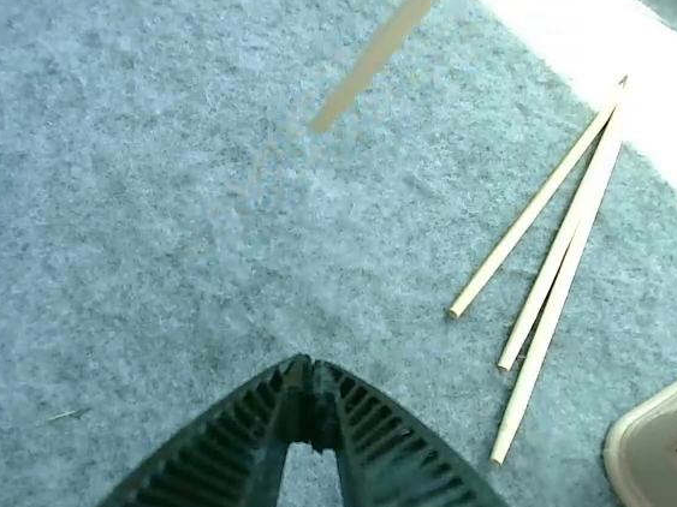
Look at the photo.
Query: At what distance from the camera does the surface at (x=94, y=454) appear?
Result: 0.159 m
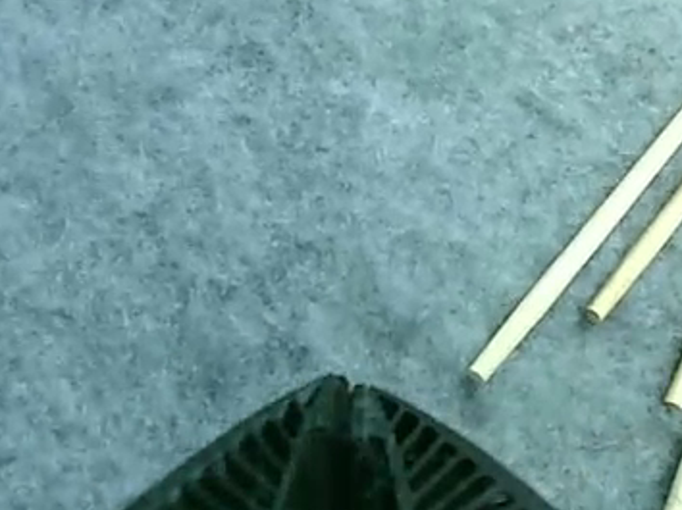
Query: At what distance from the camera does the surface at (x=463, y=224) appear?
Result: 0.204 m
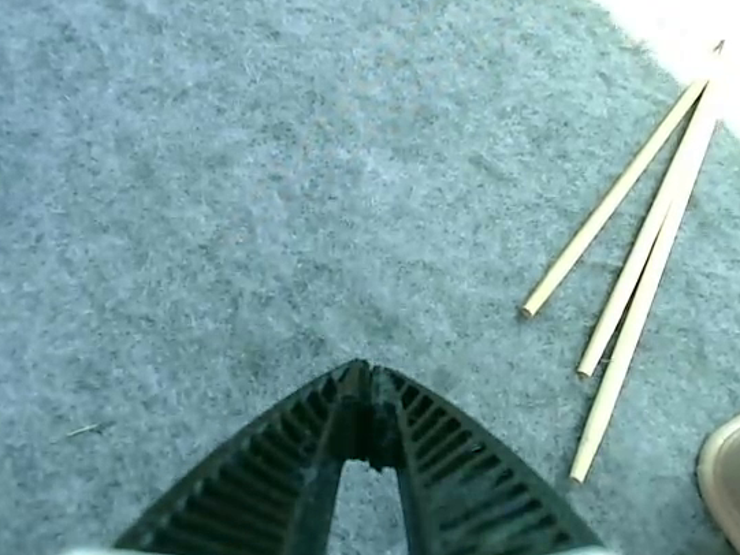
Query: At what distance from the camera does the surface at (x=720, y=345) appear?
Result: 0.197 m
